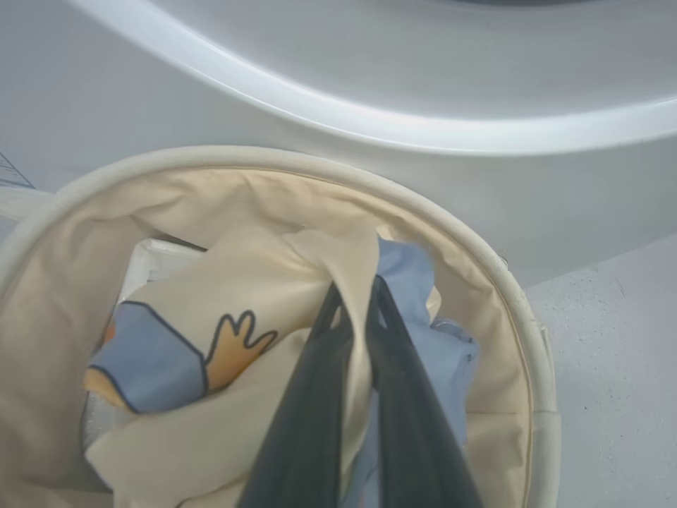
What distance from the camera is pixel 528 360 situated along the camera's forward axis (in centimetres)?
22.0

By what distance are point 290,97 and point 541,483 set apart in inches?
10.66

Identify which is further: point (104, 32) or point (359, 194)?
point (359, 194)

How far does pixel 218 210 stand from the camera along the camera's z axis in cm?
25.6

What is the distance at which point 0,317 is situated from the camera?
169 millimetres

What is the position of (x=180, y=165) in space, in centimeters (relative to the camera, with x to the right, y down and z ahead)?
(-9.6, -5.5, 21.9)

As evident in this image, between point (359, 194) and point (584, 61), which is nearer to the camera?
point (584, 61)

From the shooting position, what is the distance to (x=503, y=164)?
0.21 metres

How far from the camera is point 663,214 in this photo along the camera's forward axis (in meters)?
0.23

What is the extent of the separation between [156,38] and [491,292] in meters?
0.26

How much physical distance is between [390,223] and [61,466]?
239 mm

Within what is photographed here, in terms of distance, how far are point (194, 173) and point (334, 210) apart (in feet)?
0.32

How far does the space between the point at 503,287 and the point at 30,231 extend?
27.8 centimetres

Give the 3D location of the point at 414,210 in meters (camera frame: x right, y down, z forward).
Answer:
(0.057, -0.032, 0.252)

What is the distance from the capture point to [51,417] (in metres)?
0.19

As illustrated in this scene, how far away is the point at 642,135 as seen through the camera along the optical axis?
174 mm

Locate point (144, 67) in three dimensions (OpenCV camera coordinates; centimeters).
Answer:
(-10.4, -10.1, 19.0)

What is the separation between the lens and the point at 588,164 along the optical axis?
0.659 feet

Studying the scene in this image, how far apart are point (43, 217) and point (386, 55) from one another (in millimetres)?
200

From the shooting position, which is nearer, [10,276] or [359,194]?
[10,276]

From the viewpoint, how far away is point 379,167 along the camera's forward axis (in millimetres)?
241
